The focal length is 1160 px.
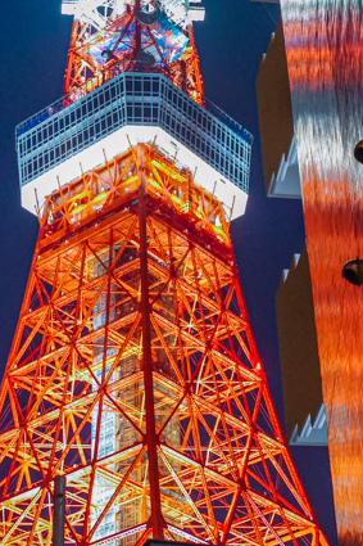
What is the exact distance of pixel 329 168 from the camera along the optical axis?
9368 mm

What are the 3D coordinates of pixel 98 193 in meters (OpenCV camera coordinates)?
(-2.89, -2.76, 40.12)

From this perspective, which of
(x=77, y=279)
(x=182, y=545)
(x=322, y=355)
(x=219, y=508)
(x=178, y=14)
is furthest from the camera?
(x=178, y=14)

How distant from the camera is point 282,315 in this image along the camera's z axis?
517 inches

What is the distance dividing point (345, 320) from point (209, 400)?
81.5 feet

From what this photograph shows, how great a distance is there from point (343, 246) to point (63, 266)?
30129 millimetres

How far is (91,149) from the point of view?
39.8 meters

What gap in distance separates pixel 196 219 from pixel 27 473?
11053 millimetres

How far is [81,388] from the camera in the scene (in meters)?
35.8

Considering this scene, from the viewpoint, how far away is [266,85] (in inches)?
559

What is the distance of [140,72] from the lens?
132 feet

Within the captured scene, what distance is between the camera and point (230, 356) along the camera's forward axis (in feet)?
117

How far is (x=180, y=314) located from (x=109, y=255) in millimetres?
3795

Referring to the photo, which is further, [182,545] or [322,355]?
[182,545]

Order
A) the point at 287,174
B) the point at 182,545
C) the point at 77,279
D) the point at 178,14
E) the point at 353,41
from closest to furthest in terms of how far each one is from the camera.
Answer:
the point at 353,41 < the point at 287,174 < the point at 182,545 < the point at 77,279 < the point at 178,14

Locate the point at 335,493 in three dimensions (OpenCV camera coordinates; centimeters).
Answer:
(127, 181, 968)

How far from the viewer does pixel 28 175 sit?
136 ft

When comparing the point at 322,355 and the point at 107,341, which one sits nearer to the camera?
the point at 322,355

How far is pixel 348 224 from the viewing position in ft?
28.4

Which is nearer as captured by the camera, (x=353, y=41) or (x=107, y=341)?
(x=353, y=41)

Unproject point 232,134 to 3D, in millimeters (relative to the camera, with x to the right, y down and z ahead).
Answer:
(1917, -5178, 43044)

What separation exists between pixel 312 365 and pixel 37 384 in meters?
23.8

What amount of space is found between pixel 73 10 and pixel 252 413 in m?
19.4
